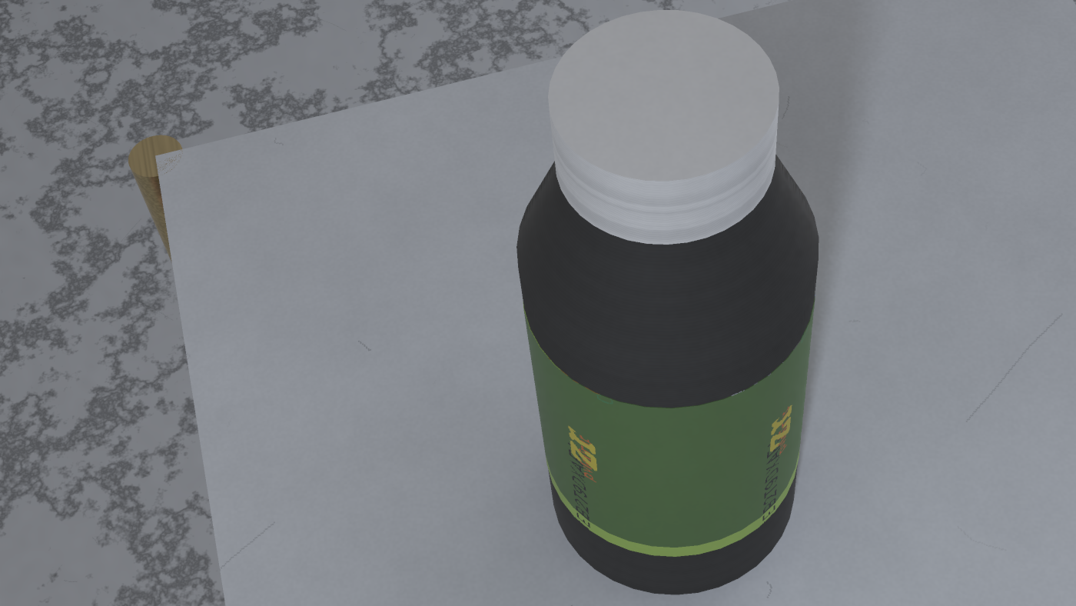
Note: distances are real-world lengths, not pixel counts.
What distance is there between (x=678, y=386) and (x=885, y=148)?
12.9cm

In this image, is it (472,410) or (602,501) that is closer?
(602,501)

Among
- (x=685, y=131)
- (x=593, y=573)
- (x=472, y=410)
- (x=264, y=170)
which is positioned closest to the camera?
(x=685, y=131)

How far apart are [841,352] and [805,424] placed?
0.02 metres

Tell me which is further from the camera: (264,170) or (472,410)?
(264,170)

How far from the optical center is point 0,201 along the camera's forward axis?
208.1 cm

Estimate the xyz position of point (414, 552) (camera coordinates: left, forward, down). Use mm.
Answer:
(22, 293, 45)

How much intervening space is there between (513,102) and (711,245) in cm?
14.5

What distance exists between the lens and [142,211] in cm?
205.2

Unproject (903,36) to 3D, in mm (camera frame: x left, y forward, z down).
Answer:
(-80, 356, -58)

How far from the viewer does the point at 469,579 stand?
0.29 metres

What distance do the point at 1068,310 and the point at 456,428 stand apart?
0.391 ft

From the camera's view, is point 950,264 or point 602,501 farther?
point 950,264

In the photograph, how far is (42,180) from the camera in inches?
82.50

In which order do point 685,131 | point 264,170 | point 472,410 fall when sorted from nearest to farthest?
point 685,131 → point 472,410 → point 264,170

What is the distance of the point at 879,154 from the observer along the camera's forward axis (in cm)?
33.8

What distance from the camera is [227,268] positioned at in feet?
1.09

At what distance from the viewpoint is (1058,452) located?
294 mm

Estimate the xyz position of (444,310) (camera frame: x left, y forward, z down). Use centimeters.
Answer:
(1.9, 32.3, 0.1)

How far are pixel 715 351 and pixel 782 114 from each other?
13.3 cm

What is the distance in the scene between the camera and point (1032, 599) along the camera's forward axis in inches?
10.96

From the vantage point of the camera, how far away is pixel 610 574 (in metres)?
0.28

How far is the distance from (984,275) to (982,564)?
0.205ft
